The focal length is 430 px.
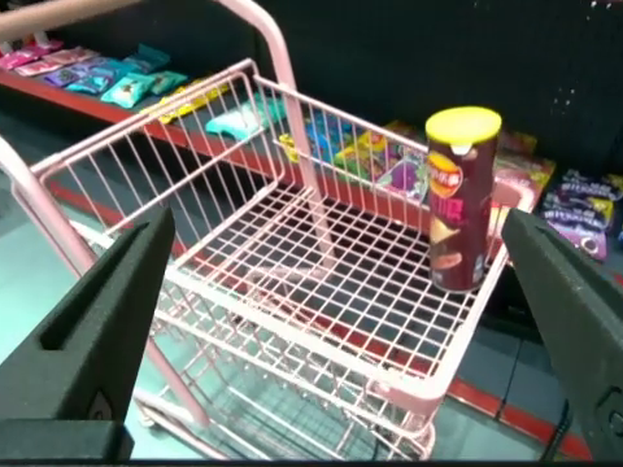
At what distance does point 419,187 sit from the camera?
79.9cm

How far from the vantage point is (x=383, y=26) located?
0.922 meters

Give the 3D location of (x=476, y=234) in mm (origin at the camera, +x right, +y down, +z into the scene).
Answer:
(181, 1, 458)

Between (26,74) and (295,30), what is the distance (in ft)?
2.931

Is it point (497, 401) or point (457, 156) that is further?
point (497, 401)

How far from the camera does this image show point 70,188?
1598 millimetres

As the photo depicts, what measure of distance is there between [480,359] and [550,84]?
631 millimetres

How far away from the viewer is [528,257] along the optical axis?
0.382 feet

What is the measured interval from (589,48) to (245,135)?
26.86 inches

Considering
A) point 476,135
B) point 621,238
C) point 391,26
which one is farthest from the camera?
point 391,26

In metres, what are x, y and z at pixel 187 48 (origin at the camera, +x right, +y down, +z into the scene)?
(-0.363, -0.543, 1.242)

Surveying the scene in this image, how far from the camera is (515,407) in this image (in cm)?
93.1

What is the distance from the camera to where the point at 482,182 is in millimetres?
421

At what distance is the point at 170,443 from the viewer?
90.5 cm

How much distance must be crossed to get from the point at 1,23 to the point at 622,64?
0.930 metres

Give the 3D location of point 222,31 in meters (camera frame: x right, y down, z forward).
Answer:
(-0.239, -0.547, 1.147)

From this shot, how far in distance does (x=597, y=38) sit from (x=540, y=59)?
0.092 meters

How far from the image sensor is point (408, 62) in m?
0.941

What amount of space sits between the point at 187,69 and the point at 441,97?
774mm

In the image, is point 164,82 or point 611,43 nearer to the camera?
point 611,43

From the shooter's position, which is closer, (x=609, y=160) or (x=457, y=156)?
(x=457, y=156)

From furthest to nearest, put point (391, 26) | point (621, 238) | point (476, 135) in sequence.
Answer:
point (391, 26) → point (621, 238) → point (476, 135)

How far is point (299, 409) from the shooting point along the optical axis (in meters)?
1.019
